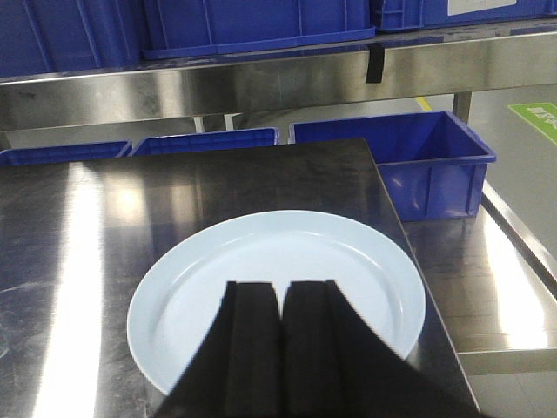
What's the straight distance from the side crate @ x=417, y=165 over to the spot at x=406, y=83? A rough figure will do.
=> Approx. 56 centimetres
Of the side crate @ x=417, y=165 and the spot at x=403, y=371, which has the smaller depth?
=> The spot at x=403, y=371
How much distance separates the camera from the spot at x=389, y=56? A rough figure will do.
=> Approx. 49 centimetres
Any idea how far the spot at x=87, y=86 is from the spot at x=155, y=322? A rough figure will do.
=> Approx. 32 centimetres
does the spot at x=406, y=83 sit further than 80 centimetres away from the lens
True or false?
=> False
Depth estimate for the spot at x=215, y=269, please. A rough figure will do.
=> Approx. 33 centimetres
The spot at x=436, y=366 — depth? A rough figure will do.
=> Approx. 24 centimetres
